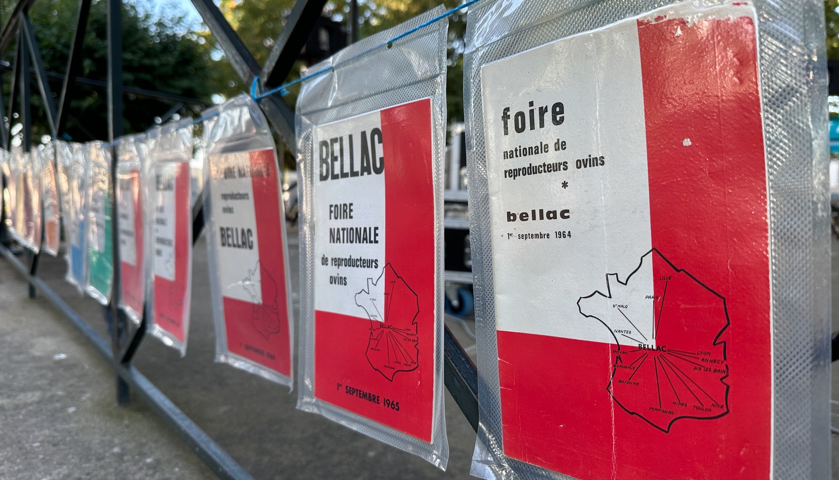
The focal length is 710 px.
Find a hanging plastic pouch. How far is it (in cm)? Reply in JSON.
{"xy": [377, 238], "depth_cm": 47.5}
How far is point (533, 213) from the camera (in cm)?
37.7
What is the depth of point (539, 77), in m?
0.372
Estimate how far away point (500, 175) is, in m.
0.391
